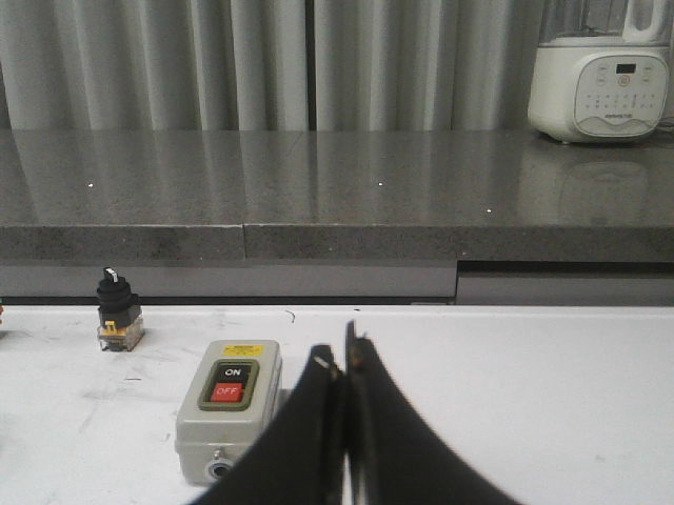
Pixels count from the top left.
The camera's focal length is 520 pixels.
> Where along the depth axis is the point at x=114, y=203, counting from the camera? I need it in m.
0.600 metres.
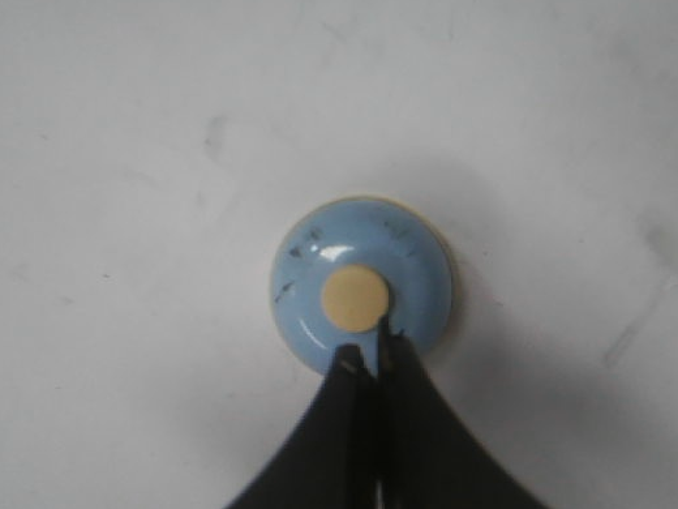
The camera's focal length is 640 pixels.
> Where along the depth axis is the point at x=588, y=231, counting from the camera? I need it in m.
0.220 metres.
